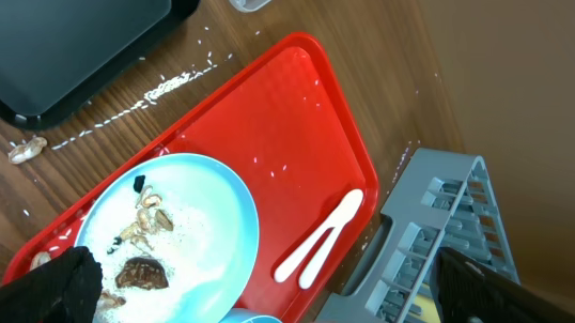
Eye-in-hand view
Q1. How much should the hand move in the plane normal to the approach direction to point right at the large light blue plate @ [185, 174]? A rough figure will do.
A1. Shift 0.08 m left and 0.10 m down.

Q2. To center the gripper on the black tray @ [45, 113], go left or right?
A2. Should be left.

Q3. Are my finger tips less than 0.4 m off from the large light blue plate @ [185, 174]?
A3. Yes.

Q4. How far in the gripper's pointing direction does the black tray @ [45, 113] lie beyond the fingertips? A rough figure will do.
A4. Looks like 0.18 m.

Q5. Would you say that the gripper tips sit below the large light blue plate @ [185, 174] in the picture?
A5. Yes.

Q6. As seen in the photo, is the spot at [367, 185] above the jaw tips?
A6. Yes.

